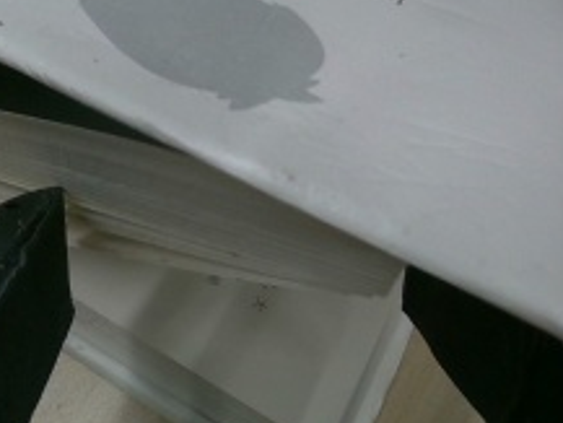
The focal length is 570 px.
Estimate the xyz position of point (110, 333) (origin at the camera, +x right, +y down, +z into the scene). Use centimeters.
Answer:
(-4.4, 3.1, 14.1)

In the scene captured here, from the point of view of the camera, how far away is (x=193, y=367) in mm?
142

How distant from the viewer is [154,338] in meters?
0.14

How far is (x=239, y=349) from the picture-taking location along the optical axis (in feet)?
0.48

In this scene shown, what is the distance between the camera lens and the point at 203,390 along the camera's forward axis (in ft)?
0.46

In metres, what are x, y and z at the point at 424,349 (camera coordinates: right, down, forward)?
(0.035, 0.035, 0.152)

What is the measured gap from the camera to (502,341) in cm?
7.5

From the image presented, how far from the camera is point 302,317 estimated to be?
0.15 metres

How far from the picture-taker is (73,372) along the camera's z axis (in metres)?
0.14

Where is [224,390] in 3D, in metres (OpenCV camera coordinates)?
(-0.015, 0.044, 0.141)

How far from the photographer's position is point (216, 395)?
141 millimetres

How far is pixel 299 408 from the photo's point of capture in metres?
0.14
